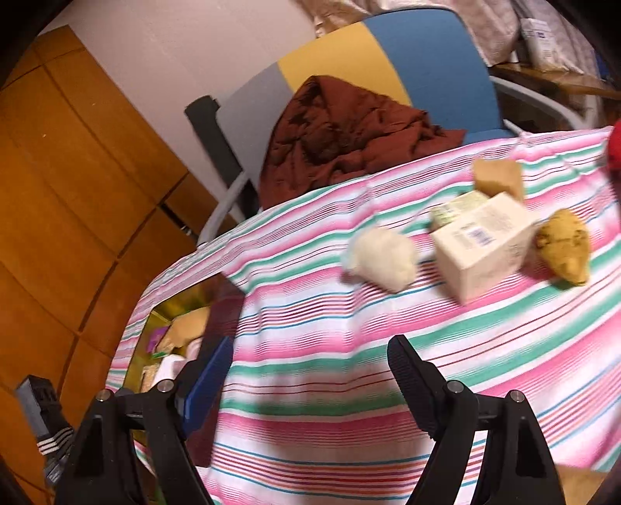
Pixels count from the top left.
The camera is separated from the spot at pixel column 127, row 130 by 0.879 meters.
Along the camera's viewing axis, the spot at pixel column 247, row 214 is 1.222 meters out.
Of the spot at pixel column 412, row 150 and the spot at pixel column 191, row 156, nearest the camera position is the spot at pixel column 412, row 150.
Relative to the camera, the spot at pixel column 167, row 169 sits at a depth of 1.142 meters.
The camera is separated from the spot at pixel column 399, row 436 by 0.140 meters.
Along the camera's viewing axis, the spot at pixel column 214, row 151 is 1.035 meters out.
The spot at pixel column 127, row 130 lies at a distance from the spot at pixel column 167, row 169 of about 0.380 meters.
